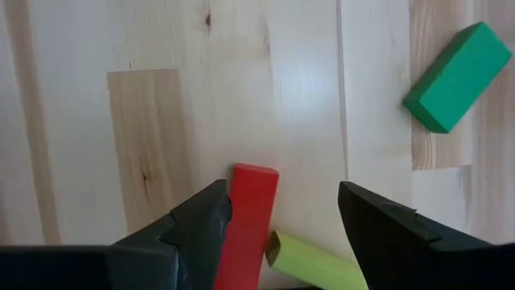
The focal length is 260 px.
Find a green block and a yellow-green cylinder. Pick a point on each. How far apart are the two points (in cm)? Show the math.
Green block: pixel (457, 76), depth: about 14.9 cm
Yellow-green cylinder: pixel (310, 259), depth: about 13.8 cm
Difference across the image: about 13.3 cm
Depth difference = 14.9 - 13.8 = 1.1 cm
Total distance = sqrt(difference across the image^2 + depth difference^2) = sqrt(13.3^2 + 1.1^2) = 13.3 cm
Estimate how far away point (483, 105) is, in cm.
16.9
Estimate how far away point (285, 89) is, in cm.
15.1
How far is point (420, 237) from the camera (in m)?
0.062
